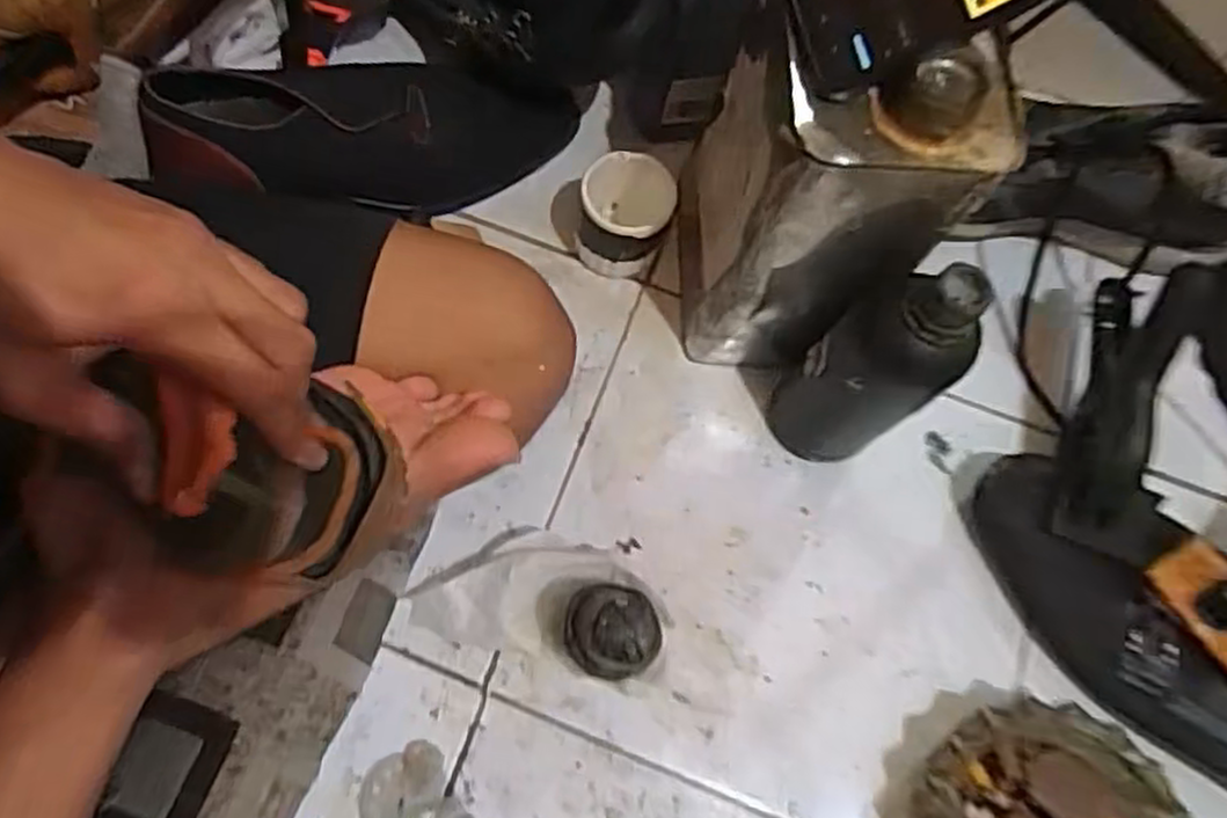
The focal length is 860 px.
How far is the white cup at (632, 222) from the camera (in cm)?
60.3
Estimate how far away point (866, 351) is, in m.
0.473
